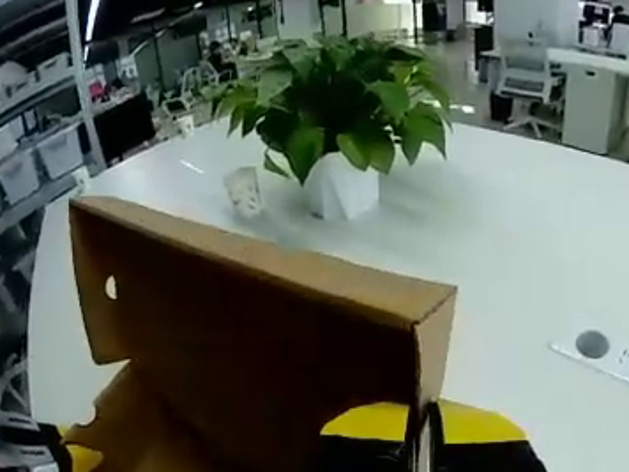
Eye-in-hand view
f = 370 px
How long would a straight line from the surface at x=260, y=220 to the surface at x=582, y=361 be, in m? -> 0.576 m
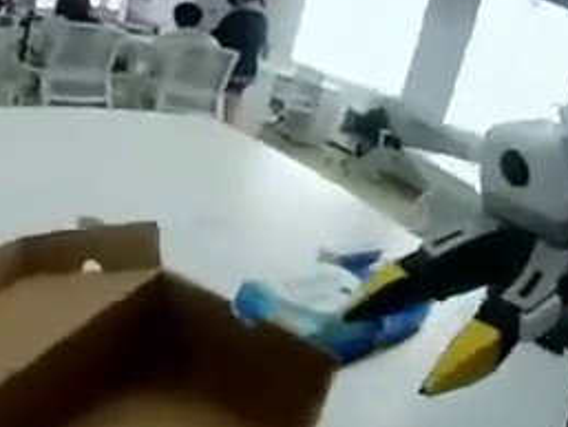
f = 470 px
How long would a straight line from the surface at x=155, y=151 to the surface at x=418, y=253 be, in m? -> 0.715 m
